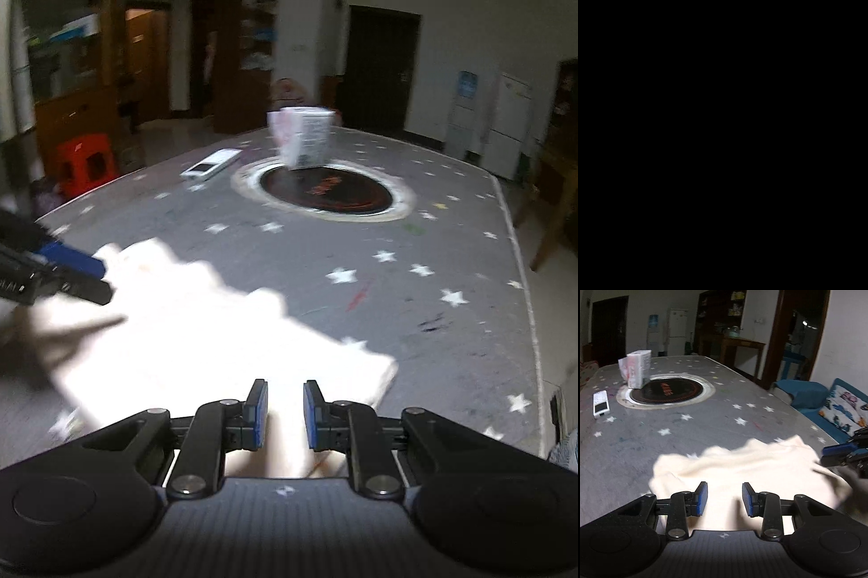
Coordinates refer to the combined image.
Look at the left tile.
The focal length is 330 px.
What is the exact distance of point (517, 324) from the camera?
0.986 feet

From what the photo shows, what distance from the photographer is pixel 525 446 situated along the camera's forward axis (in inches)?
7.37

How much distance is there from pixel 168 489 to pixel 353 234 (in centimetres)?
38.9

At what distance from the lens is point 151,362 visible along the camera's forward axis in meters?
0.220

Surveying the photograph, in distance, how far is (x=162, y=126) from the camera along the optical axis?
4.071m

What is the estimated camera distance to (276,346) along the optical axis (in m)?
0.234

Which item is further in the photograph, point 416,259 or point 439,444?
point 416,259

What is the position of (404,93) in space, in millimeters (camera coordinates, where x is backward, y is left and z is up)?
(-3872, -1619, 2772)

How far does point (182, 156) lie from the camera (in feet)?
2.154

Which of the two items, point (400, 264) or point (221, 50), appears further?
point (221, 50)

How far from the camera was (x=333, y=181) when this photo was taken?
575mm

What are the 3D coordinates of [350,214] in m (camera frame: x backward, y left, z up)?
(-0.471, -0.090, 0.110)

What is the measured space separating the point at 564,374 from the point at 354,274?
1.470m

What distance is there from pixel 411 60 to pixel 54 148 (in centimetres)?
438.5

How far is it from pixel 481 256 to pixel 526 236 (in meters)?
2.469

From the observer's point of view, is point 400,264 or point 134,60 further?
point 134,60

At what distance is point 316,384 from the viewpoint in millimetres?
125
